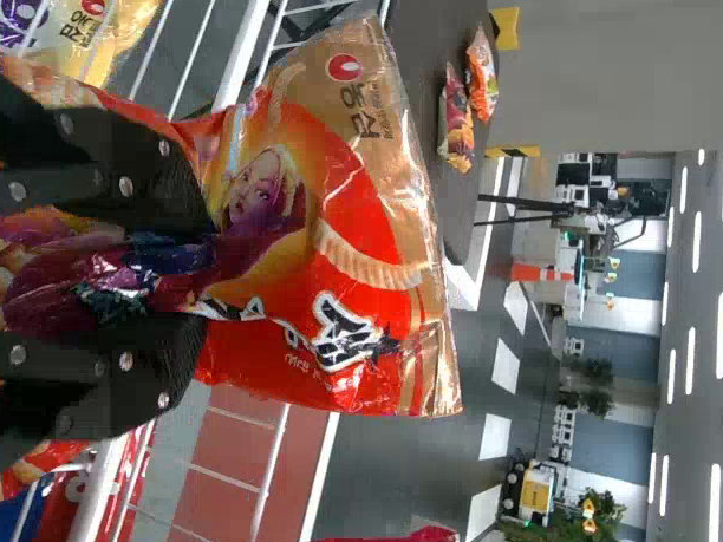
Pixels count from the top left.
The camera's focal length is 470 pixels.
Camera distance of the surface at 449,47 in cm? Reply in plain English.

Around 112.2 cm.

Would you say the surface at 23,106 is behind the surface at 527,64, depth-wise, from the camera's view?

No.

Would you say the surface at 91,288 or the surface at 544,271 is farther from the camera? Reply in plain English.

Looks like the surface at 544,271.

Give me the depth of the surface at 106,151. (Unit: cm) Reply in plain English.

Depth: 12.2 cm.

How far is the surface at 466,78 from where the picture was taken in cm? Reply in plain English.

It's 122.4 cm away.

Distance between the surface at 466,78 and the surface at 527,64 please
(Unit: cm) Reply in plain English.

About 64.2 cm apart.

